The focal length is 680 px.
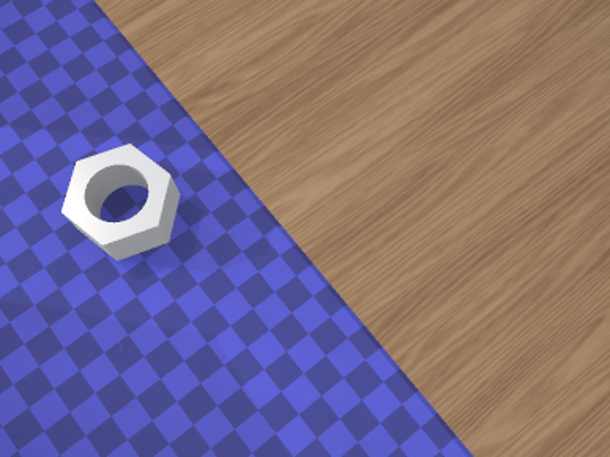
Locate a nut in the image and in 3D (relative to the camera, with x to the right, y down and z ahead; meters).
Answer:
[109,178], at (-0.067, -0.017, 0.241)

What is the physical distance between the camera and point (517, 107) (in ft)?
3.153

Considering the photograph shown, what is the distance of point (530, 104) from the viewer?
37.89 inches

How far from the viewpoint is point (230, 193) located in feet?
0.812

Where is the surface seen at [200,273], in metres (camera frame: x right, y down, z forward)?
(-0.035, 0.016, 0.237)

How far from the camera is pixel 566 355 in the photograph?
837mm

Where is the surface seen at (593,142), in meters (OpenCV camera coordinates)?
(0.410, -0.122, 0.939)

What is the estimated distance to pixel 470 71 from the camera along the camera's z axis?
98.3 cm

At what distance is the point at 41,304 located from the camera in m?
0.235

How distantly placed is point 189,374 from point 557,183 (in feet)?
2.631

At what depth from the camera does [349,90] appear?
97.6cm

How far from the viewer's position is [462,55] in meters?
0.993
